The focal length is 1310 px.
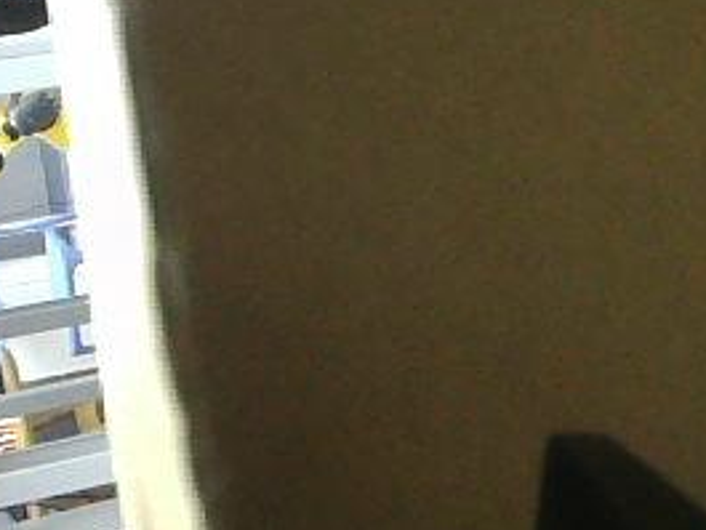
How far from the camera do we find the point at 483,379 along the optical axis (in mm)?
143

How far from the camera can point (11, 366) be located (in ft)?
12.080

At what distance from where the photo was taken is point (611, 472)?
110 mm

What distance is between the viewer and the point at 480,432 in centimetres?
14.4

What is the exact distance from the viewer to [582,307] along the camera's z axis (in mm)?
145

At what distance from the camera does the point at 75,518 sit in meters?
1.885

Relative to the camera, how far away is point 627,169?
145 millimetres
